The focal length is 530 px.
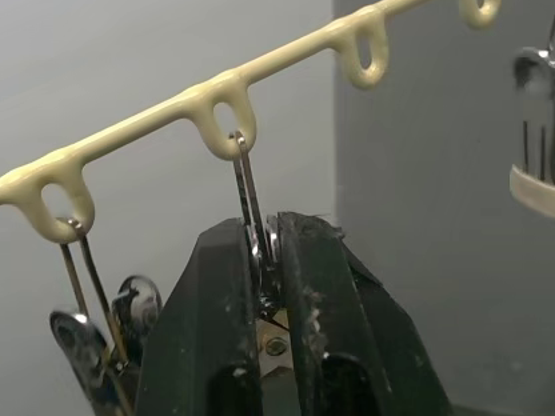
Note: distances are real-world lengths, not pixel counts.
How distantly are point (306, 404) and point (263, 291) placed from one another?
1.23 inches

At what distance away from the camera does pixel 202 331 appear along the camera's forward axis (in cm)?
6.9

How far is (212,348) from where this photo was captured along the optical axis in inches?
2.63

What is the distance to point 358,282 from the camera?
0.080 metres

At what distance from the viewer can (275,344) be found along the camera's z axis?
8.8 centimetres

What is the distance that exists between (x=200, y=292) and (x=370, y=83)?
0.096m

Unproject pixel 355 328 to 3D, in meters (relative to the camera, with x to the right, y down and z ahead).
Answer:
(0.010, 0.016, 0.070)

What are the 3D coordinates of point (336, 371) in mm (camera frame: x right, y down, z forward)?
(7, 20, 65)

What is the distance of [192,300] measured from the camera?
7.5 cm

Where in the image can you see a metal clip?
[248, 186]

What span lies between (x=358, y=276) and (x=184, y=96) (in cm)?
5.6

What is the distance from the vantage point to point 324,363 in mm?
65

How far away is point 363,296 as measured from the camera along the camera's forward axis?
0.251ft

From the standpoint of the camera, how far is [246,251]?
0.089 metres

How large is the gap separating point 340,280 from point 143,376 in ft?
0.101
